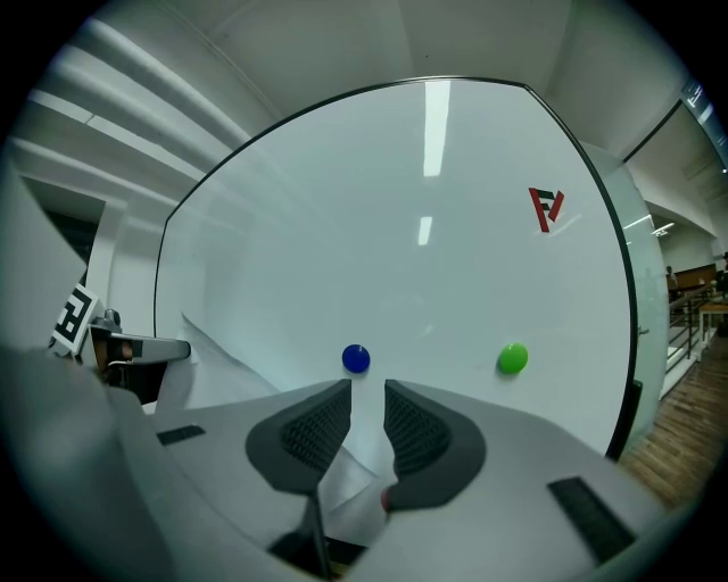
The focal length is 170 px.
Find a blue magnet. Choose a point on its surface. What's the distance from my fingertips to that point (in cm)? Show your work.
Where the fingertips would meet: at (354, 373), depth ~ 10.7 cm
Blue magnet: at (355, 359), depth ~ 16.4 cm
Ahead = object depth - fingertip depth = 16.4 - 10.7 = 5.7 cm
Right of the fingertips ~ -0.3 cm
Down from the fingertips ~ 1.4 cm
Distance = sqrt(ahead**2 + right**2 + down**2) = sqrt(5.7**2 + (-0.3)**2 + 1.4**2) = 5.9 cm
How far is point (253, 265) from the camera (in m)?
0.220
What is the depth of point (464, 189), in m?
0.154
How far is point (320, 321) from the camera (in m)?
0.183
